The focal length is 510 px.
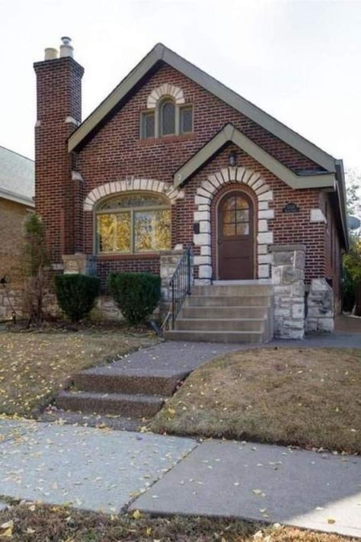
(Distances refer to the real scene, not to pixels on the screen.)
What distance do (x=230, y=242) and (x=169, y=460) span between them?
780 centimetres

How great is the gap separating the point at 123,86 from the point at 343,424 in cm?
999

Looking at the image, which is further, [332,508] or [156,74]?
[156,74]

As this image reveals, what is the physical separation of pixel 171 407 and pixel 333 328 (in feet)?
21.4

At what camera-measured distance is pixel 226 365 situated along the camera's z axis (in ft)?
21.2

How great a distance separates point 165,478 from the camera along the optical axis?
377cm

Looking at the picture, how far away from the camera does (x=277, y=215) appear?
35.9 ft

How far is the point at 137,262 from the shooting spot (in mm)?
12305

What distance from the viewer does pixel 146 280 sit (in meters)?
10.5

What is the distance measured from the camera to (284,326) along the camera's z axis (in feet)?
32.1

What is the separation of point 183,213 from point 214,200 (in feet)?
2.51

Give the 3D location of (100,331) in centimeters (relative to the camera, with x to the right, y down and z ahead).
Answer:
(-165, 125, 1055)

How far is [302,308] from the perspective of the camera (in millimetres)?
9789

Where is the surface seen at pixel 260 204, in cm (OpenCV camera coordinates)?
(173, -144, 1107)

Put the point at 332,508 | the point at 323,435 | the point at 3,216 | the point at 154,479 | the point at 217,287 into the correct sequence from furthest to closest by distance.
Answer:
the point at 3,216
the point at 217,287
the point at 323,435
the point at 154,479
the point at 332,508

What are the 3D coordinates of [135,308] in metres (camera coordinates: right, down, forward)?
(-0.92, 0.77, 10.52)

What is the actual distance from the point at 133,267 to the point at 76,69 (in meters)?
5.32

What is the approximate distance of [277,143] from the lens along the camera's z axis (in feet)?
36.8

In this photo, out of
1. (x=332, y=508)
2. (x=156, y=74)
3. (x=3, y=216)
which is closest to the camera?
(x=332, y=508)

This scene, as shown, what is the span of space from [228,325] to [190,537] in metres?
6.43

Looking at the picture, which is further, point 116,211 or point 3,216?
point 3,216

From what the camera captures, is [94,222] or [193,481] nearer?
[193,481]

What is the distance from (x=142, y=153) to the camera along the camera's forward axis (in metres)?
12.4
